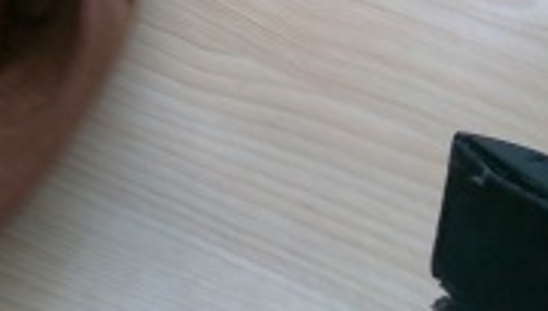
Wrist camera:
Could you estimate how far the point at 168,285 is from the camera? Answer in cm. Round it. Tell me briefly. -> From where the picture was taken, the point at 168,285 is about 21 cm away.
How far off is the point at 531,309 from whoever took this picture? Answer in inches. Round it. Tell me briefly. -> In camera coordinates, the point at 531,309 has a depth of 3 in.
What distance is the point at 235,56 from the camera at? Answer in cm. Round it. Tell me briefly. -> The range from the camera to the point at 235,56 is 26 cm.
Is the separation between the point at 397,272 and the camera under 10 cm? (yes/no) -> no
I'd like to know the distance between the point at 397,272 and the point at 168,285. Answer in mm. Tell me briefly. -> The point at 397,272 and the point at 168,285 sit about 78 mm from each other.
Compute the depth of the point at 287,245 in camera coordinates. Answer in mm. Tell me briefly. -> In camera coordinates, the point at 287,245 has a depth of 228 mm.
